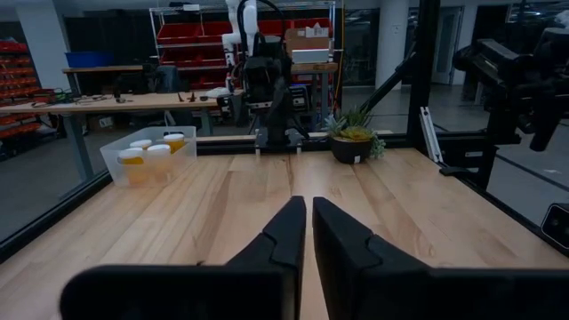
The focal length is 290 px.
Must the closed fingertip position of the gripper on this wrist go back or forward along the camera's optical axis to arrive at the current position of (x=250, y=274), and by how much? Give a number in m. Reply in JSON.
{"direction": "back", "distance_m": 0.074}

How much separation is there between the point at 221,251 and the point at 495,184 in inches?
96.70

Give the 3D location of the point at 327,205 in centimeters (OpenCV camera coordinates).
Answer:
(1.3, 1.4, 9.5)

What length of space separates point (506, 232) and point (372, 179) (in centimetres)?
23.6

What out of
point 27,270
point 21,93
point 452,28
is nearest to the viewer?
point 27,270

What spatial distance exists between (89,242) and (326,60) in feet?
7.208

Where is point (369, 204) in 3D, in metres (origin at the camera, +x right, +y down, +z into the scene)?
(0.141, 0.071, 0.491)

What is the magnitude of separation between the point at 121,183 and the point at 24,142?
3.874 m

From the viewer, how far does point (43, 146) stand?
3555 millimetres

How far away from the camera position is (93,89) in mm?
3371

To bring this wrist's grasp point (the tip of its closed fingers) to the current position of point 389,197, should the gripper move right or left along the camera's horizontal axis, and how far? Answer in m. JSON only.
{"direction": "right", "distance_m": 0.172}

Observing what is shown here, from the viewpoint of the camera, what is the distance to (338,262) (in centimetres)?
7.4

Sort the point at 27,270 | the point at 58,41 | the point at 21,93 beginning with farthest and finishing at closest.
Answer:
the point at 58,41, the point at 21,93, the point at 27,270

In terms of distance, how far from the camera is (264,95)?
574mm

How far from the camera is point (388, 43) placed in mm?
4464

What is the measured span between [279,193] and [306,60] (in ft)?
6.418

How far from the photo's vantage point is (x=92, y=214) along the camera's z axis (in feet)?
1.607

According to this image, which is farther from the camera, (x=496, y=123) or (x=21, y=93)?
(x=21, y=93)

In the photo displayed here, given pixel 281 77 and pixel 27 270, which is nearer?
pixel 27 270

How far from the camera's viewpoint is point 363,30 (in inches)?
175.98

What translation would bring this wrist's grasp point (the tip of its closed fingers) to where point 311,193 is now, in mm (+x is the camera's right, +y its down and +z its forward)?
(36, 39, 425)

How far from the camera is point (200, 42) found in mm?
3453

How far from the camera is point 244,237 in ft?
1.358

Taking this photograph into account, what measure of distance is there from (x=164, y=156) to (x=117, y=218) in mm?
156

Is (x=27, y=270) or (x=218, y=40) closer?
(x=27, y=270)

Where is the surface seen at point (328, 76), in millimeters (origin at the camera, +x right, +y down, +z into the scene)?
(356, -737, 2458)

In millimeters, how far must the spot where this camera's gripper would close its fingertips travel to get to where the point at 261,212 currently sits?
378
